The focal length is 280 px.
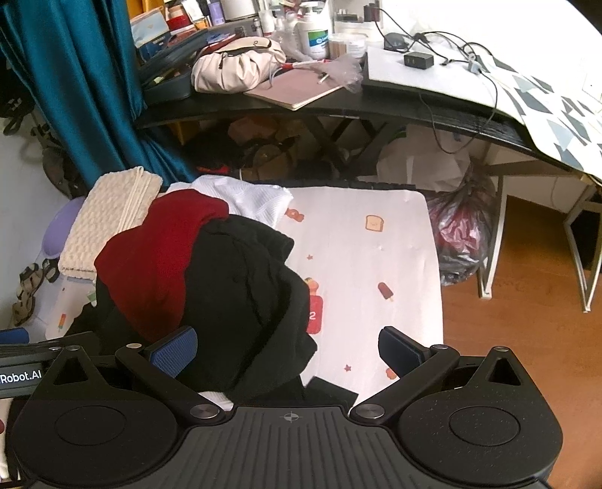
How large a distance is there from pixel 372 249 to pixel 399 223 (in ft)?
0.308

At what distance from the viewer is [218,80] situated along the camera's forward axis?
1.705ft

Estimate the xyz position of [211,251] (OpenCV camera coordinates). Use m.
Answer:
(-0.124, -0.009, 0.461)

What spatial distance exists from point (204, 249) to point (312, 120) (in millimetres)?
388

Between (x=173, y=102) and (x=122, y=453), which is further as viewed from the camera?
(x=173, y=102)

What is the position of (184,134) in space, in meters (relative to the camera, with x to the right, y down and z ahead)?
(-0.339, -0.412, 0.834)

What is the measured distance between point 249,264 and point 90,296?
1.338 feet

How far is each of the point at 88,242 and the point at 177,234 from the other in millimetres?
316

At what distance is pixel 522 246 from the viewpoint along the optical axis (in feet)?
3.240

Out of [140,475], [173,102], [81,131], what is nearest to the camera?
[140,475]

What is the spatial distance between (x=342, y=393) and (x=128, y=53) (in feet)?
2.841

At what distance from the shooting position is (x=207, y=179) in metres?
0.686

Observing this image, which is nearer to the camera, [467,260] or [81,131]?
[81,131]

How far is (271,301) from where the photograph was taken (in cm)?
43.8

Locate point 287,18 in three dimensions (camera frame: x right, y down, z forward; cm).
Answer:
(0.6, -66.9, 57.3)

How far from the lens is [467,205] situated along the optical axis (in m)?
0.824

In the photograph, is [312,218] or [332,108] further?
[312,218]

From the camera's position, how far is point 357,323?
0.482 meters

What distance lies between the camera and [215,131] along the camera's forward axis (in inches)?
36.43

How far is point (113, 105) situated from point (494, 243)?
4.260 feet

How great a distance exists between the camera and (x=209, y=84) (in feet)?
1.764

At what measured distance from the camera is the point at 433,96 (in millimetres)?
433

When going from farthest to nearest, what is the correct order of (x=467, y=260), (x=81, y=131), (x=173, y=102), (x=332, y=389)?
(x=467, y=260), (x=173, y=102), (x=81, y=131), (x=332, y=389)
